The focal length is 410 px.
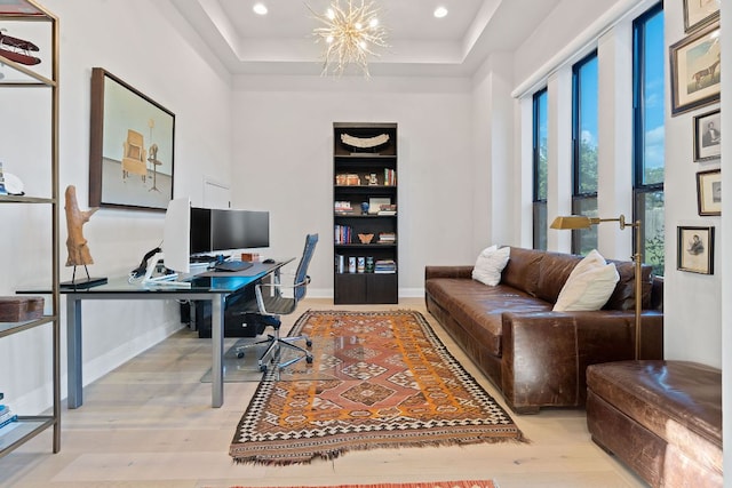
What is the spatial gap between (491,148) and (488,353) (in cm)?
332

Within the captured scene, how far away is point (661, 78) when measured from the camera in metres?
2.93

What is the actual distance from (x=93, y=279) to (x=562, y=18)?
4.52 meters

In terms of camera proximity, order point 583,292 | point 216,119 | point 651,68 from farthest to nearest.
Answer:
point 216,119
point 651,68
point 583,292

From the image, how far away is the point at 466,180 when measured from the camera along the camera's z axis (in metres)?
5.89

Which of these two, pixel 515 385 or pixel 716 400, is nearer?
pixel 716 400

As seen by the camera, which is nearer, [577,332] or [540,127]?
[577,332]

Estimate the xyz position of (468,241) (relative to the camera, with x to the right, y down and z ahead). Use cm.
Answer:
(149, -3, 590)

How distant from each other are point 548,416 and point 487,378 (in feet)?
1.79

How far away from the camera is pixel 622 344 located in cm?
221

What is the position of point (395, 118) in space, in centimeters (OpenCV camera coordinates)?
(42, -181, 583)

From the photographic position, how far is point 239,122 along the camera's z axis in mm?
5785

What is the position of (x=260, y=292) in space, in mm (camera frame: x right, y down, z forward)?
(-764, 347, 2924)

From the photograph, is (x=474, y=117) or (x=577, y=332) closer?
(x=577, y=332)

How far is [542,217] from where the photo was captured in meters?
4.79

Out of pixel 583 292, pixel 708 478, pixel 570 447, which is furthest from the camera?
pixel 583 292

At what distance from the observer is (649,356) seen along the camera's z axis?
2234 mm

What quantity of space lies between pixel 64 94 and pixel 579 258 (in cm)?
375

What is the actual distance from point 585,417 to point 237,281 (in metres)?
2.15

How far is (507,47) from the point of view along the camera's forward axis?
195 inches

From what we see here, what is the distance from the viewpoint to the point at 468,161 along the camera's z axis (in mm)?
5895

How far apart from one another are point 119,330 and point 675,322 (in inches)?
142

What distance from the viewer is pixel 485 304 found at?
3.13 metres
